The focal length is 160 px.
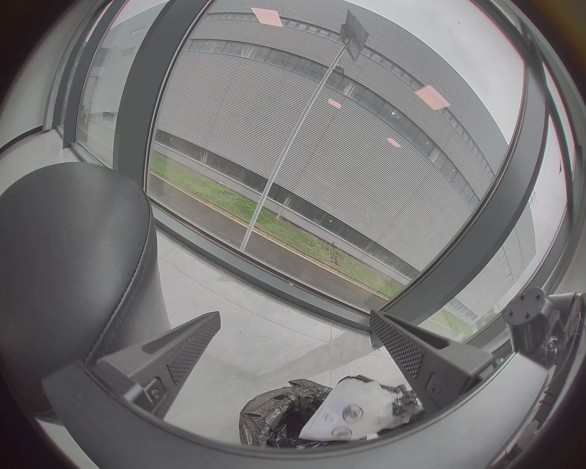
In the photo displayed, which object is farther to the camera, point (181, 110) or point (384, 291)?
point (384, 291)

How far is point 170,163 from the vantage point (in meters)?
0.535

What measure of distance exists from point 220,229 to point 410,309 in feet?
2.974

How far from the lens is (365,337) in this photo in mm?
669

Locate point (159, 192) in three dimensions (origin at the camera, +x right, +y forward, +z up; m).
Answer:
(-0.647, 0.605, 0.207)

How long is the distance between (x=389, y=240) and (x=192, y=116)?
0.886 m

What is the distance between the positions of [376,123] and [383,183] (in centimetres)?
19.2

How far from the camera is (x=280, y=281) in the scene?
67.3 centimetres

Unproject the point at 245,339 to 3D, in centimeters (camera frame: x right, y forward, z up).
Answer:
(-15.7, 45.3, -34.5)

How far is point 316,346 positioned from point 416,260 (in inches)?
21.62

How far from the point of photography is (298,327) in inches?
22.66

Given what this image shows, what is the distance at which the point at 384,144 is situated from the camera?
0.407 meters

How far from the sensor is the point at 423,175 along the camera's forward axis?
42.0cm

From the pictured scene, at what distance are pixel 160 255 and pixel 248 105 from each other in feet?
2.090

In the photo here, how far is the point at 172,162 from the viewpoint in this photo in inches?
20.93

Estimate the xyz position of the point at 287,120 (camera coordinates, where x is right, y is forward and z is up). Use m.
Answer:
(-0.019, 0.423, 0.355)

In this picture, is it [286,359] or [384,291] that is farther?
[384,291]

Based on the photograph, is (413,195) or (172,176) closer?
(413,195)

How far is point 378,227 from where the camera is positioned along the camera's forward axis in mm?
534

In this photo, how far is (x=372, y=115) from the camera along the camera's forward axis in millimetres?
374

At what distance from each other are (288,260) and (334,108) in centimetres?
57.6
